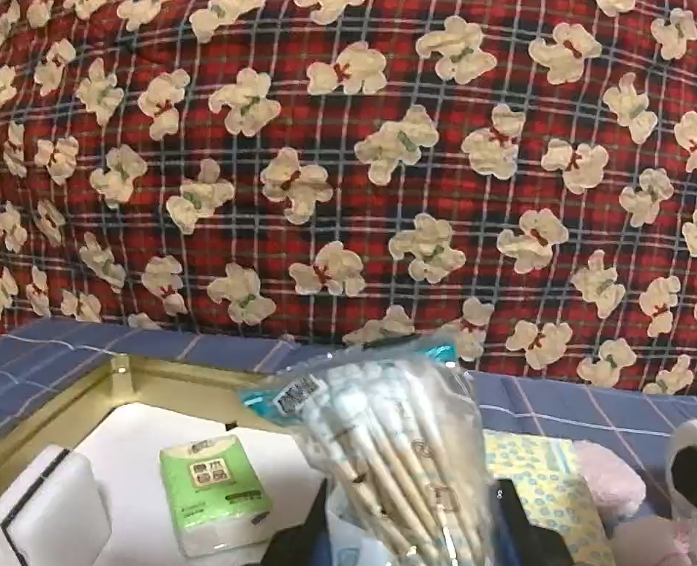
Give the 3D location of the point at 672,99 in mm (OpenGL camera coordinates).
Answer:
(344, 233, -379)

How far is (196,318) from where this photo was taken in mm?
496

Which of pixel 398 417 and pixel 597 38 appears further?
pixel 597 38

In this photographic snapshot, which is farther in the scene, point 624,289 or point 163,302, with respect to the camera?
point 163,302

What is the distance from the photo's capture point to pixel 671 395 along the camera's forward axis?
0.446 metres

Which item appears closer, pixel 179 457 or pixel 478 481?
pixel 478 481

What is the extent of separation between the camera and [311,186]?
1.425 ft

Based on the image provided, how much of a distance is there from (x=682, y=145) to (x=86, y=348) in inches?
27.45

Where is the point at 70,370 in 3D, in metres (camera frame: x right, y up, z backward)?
(-0.278, -0.068, -0.377)

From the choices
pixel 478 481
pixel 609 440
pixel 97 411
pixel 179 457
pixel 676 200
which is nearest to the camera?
pixel 478 481

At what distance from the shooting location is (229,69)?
413mm

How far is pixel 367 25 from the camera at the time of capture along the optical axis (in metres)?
0.389

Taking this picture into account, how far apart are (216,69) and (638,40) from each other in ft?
1.427

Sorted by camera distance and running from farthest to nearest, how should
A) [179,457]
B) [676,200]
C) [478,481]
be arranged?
[676,200] > [179,457] > [478,481]

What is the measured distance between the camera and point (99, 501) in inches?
6.92

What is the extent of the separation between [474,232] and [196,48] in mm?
351

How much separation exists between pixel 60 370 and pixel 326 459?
1.305ft

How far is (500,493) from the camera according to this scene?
8.9 cm

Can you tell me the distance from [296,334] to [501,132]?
0.980ft

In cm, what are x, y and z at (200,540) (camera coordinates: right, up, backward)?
(-7.4, -11.5, -17.6)

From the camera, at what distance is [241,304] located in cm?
48.0

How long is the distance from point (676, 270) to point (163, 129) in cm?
59.3

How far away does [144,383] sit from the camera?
11.98 inches
